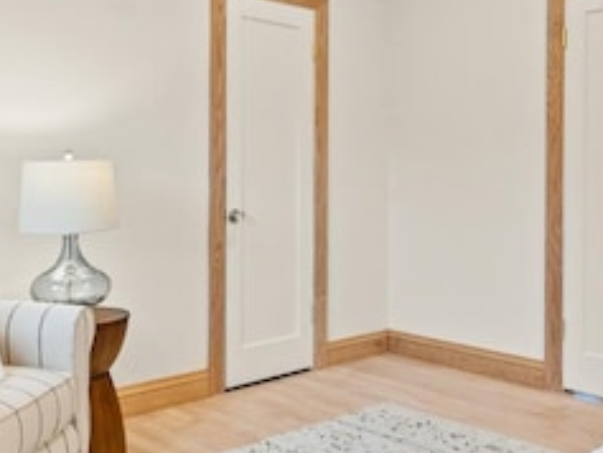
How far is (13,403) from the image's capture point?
1966mm

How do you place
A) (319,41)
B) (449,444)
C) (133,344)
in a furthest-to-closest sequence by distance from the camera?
(319,41) > (133,344) > (449,444)

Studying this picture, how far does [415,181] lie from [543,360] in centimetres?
123

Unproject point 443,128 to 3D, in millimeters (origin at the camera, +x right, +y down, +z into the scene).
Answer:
(820, -559, 3998)

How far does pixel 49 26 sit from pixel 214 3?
2.69ft

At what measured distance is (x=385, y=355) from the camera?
14.2 ft

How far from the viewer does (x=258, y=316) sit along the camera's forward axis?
3.78 metres

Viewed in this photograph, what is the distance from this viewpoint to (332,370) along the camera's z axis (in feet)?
13.1

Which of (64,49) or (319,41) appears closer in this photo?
(64,49)

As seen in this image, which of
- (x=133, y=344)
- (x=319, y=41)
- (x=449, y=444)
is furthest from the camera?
(x=319, y=41)

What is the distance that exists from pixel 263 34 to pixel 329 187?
913 millimetres

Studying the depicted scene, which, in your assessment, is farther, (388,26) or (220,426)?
(388,26)

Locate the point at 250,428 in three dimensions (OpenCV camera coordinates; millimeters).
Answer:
(-194, 832, 3088)

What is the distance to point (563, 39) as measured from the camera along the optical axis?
3416 millimetres

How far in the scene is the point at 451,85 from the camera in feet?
12.9

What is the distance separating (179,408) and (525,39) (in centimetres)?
247

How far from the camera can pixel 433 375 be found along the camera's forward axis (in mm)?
3853

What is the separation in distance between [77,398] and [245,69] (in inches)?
75.2

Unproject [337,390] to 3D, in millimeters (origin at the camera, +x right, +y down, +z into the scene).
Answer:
(194, 799, 3610)

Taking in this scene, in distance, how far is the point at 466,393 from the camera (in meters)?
3.52

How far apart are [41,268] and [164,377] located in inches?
30.1

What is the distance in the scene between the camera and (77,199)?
2677 millimetres

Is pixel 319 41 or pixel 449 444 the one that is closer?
pixel 449 444
